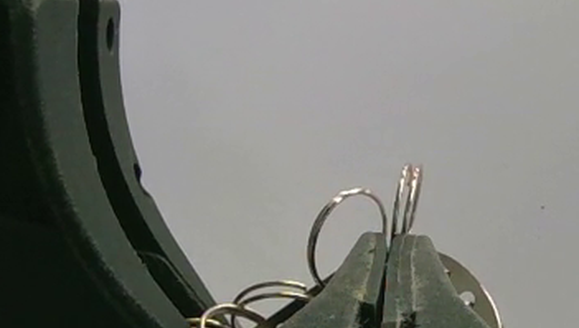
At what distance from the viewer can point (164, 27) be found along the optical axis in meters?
0.880

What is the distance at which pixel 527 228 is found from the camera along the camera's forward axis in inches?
27.13

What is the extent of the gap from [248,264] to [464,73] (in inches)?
12.28

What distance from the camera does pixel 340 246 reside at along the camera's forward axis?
2.509 ft

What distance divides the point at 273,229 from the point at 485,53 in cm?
29.7

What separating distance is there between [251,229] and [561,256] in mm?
334

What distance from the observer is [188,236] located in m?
0.833

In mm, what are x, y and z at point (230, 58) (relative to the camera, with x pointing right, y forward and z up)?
(-64, 842, 120)

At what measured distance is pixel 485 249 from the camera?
27.67 inches

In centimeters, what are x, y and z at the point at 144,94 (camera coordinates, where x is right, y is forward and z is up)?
(-16.3, 87.7, 8.1)

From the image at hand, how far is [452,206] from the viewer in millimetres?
721

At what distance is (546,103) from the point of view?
27.31 inches

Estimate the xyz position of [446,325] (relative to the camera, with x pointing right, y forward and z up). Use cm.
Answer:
(2.1, 9.2, -2.1)

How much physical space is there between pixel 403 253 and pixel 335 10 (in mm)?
695

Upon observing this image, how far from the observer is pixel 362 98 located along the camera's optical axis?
0.774 m

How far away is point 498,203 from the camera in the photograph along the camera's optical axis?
2.305ft
